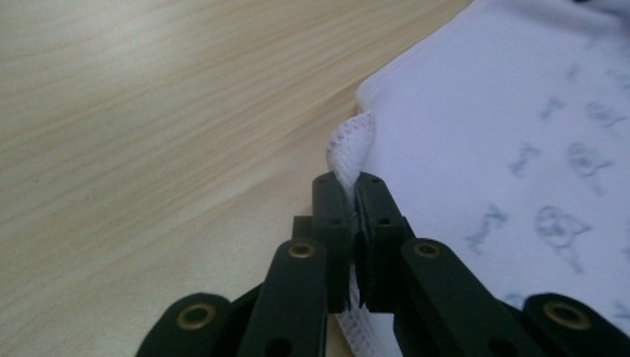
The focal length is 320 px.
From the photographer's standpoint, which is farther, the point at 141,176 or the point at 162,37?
the point at 162,37

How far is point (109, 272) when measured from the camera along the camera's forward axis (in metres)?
0.10

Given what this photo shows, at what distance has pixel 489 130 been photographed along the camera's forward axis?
0.569ft

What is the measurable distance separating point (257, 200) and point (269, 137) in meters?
0.03

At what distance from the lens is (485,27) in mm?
222

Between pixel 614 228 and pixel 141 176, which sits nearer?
pixel 141 176

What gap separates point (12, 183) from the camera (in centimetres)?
11.0

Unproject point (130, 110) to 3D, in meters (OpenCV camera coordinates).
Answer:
(-0.077, -0.028, 0.134)

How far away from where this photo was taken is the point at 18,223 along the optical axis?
0.10m

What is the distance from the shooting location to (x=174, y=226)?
115 mm

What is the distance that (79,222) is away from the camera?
0.11m

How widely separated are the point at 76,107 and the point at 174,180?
0.05 m

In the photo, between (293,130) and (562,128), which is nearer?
(293,130)

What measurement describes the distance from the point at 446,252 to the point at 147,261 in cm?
9.4

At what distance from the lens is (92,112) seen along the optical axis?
5.09 inches

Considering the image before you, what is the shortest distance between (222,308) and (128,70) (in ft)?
0.42

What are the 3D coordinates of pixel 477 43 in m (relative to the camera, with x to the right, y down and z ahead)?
(0.107, -0.089, 0.211)

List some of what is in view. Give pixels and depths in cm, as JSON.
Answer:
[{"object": "bare tabletop", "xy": [150, 134], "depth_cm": 13.1}, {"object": "cloth", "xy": [507, 121], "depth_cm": 18.0}]
